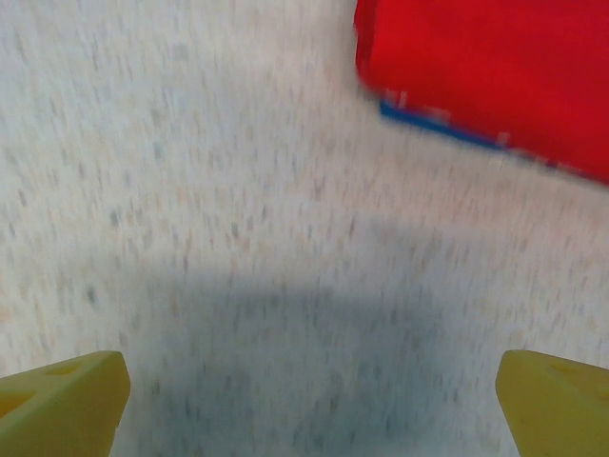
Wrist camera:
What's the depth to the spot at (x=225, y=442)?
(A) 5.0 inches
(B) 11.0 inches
(A) 5.0 inches
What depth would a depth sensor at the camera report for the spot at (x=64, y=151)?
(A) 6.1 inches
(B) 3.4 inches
(A) 6.1 inches
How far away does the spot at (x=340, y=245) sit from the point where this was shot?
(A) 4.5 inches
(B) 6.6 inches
(B) 6.6 inches
